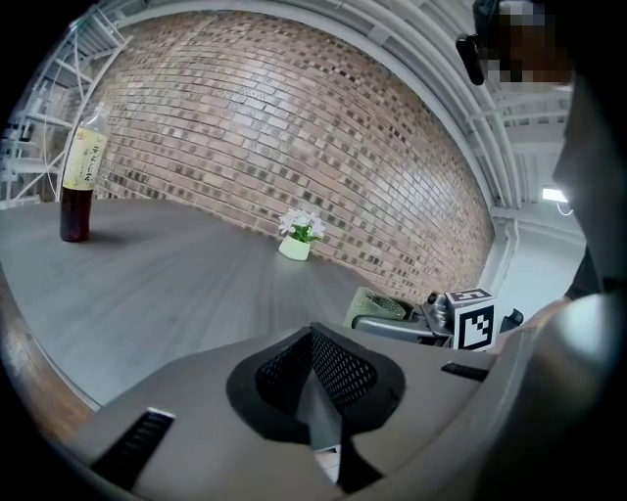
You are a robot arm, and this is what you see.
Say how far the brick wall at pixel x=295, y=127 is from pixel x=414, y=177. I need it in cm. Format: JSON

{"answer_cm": 92.3}

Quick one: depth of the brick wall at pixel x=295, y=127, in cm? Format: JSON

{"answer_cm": 67.1}

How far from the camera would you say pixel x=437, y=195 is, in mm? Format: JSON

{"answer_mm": 1042}

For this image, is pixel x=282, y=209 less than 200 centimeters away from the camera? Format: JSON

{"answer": true}

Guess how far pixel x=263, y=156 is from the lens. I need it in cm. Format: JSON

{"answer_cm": 67.7}

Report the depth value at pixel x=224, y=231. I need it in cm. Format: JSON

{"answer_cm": 52.9}

